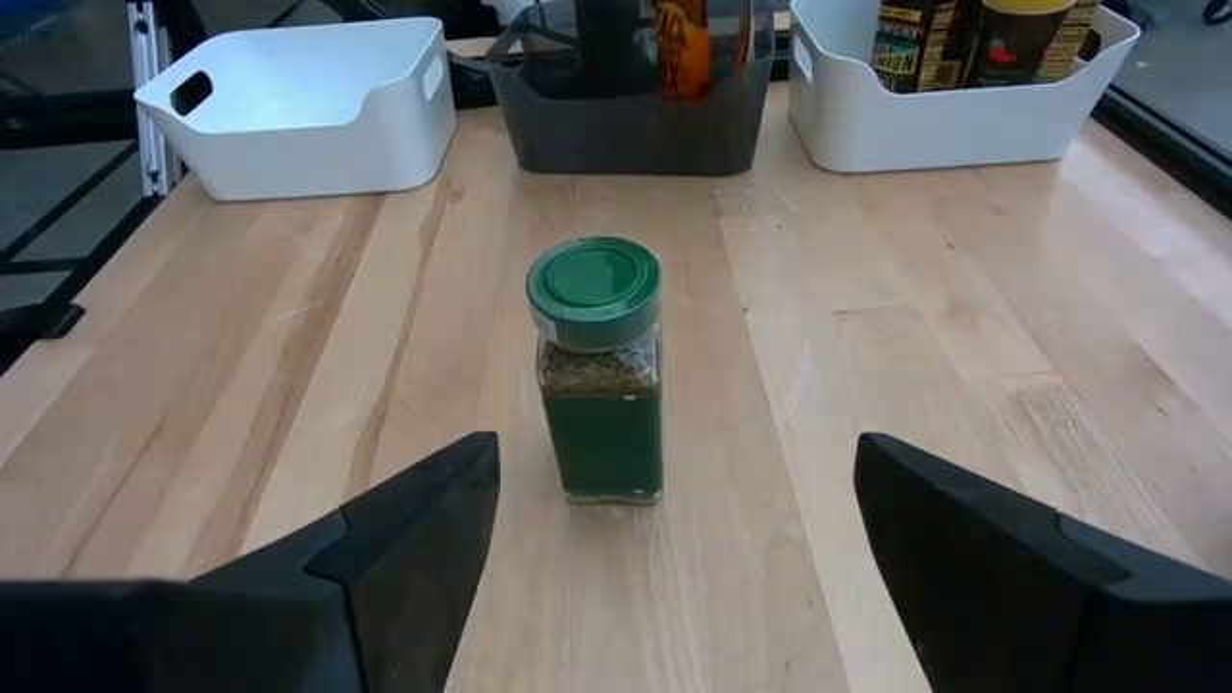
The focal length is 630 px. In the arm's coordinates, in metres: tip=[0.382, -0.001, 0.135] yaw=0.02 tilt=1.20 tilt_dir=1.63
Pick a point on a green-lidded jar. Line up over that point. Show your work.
Green-lidded jar: at (599, 366)
Spot straight below the gripper: below the image
Offset right in the image ≈ -0.023 m
Offset up in the image ≈ 0.081 m
Image right, in the arm's axes = (cos(yaw), sin(yaw)) = (cos(0.02), sin(0.02)) = (1.000, 0.020)
Image up, in the arm's axes = (-sin(yaw), cos(yaw)) = (-0.020, 1.000)
Move = offset right * image right + offset up * image up = -0.023 * (1.000, 0.020) + 0.081 * (-0.020, 1.000) = (-0.025, 0.081) m
Goal = tip + move = (0.382, -0.001) + (-0.025, 0.081) = (0.357, 0.080) m
Length of the move = sqrt((-0.025)^2 + 0.081^2) = 0.085 m
Already lined up (within 0.02 m)? 0.085 >= 0.02, so no
